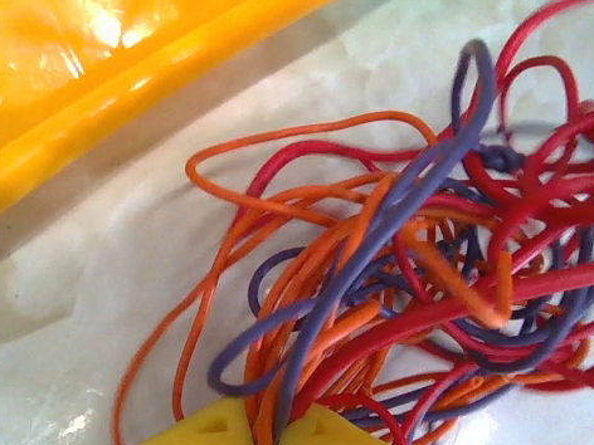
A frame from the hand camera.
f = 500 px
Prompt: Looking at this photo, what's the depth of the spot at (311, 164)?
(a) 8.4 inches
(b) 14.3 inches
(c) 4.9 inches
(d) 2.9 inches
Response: c

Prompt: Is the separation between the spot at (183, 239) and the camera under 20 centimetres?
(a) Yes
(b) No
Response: a

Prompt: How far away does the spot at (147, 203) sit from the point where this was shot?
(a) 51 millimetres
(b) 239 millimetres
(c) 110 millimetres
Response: c

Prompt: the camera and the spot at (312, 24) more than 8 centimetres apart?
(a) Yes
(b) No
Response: a

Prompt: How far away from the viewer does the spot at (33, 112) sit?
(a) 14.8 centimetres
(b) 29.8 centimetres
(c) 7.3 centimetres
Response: c

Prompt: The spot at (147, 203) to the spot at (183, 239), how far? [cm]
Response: 1.1 centimetres

